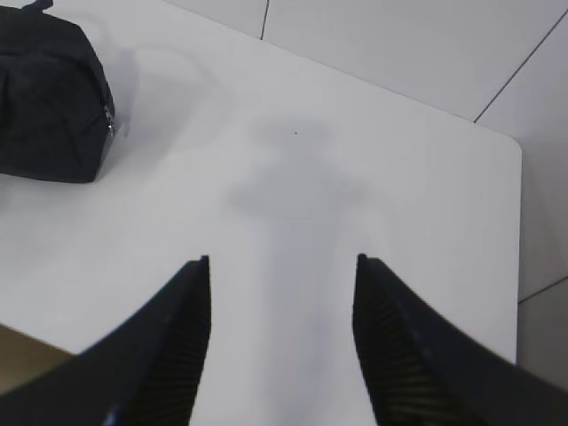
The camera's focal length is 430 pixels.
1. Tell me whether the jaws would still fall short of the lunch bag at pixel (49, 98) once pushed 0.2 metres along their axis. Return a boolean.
True
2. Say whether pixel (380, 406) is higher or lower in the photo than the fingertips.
Lower.
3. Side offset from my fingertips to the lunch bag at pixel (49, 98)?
24.2 centimetres left.
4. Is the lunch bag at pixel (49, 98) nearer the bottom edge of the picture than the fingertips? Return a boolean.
False.
